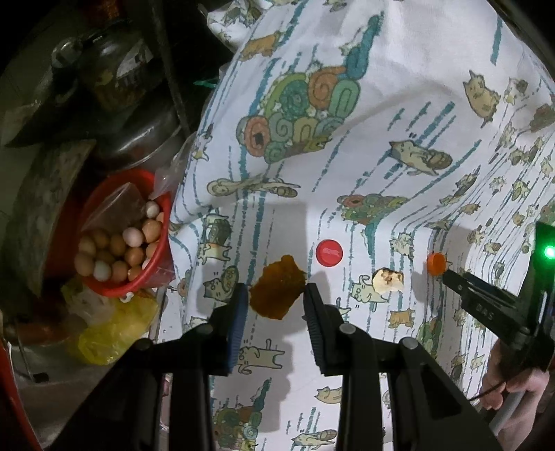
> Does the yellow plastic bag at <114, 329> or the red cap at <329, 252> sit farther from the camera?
The yellow plastic bag
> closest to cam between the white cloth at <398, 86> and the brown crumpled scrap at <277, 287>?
The white cloth
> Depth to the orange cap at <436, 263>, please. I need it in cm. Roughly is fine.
About 23 cm
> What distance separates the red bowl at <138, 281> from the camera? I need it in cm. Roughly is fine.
About 28 cm
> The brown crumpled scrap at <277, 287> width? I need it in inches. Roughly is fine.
About 1 in
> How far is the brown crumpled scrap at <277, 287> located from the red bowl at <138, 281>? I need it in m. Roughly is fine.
About 0.27 m
